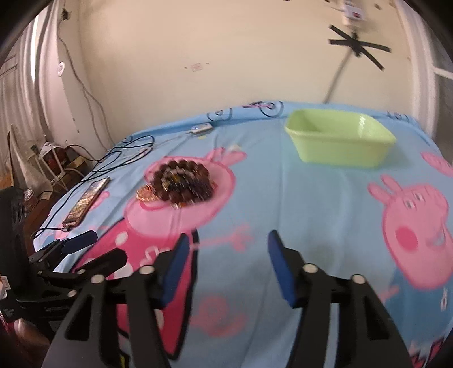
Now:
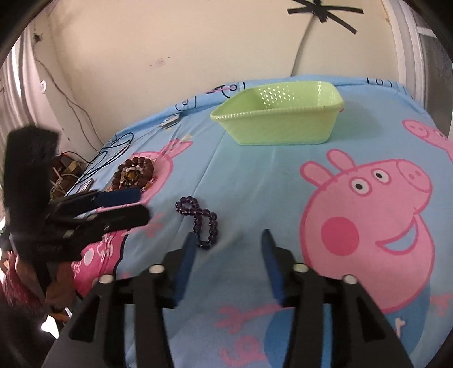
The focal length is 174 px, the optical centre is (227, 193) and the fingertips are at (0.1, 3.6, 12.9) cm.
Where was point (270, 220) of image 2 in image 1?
[361, 227]
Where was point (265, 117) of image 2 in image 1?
[335, 141]
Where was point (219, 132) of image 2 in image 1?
[275, 148]
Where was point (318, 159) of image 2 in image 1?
[377, 181]
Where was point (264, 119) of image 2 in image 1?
[334, 142]
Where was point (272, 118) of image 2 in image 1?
[340, 143]
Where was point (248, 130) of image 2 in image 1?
[318, 150]
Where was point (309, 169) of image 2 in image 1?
[373, 189]
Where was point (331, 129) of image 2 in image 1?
[381, 159]
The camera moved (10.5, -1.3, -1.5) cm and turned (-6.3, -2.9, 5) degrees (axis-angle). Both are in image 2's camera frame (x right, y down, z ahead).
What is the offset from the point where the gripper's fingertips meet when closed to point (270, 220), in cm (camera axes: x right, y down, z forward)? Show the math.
Match in image 1: (361, 227)
Lens distortion: too large to triangulate
Depth by eye ≈ 13.9 cm
Right of the camera = (x - centre x) · depth / focal length = (270 - 227) · 13.9 / 174 = 3.4 cm
Down from the camera = (y - centre y) · depth / focal length = (220 - 193) · 13.9 / 174 = 2.2 cm
Offset = (right, down, depth) - fingertips = (3.4, 2.2, 13.9) - (0.1, 3.6, 12.9) = (3.3, -1.4, 1.0) cm
Between the fingers? maybe
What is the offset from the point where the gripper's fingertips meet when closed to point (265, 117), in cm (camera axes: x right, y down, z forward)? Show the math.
Match in image 1: (335, 141)
Lens distortion: too large to triangulate
Depth by eye ≈ 17.4 cm
Right of the camera ≈ 4.1 cm
Down from the camera ≈ -8.2 cm
Offset = (right, down, depth) - fingertips = (4.1, -8.2, 17.4) - (0.1, 3.6, 12.9) = (4.0, -11.8, 4.5) cm
Between the fingers? no
